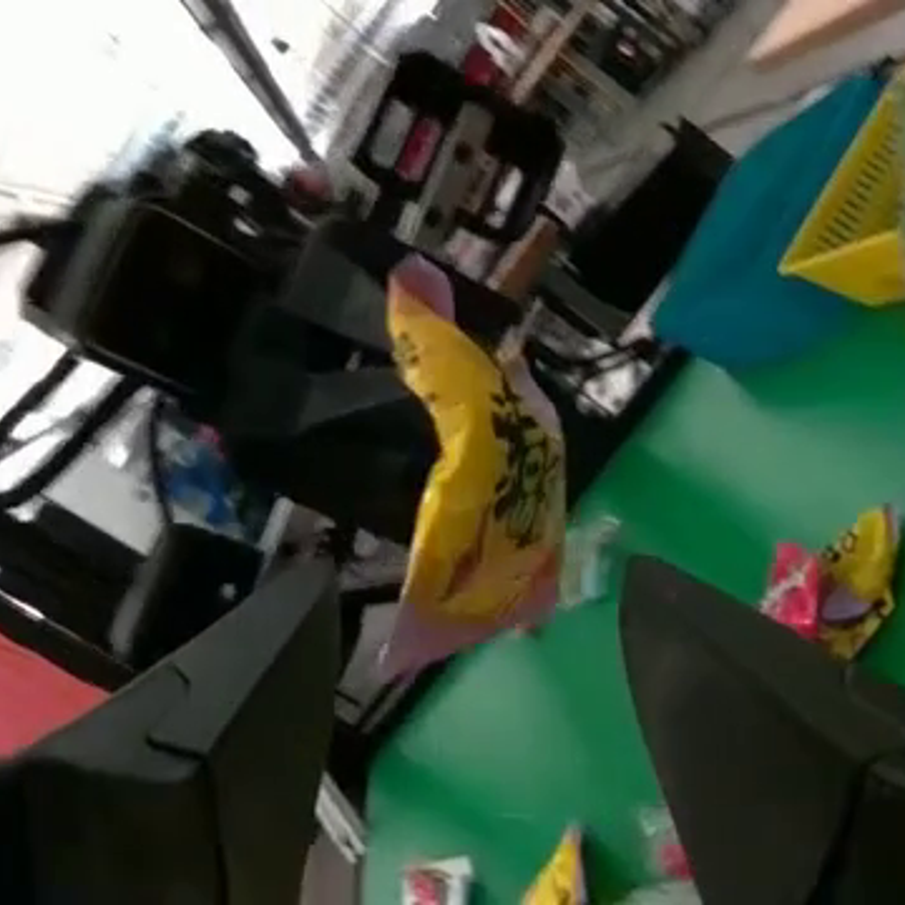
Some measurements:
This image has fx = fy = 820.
For the tool tip to get to the held packet @ (x=476, y=478), move it 0.2 centimeters to the left, 0.9 centimeters up and 2.0 centimeters forward.
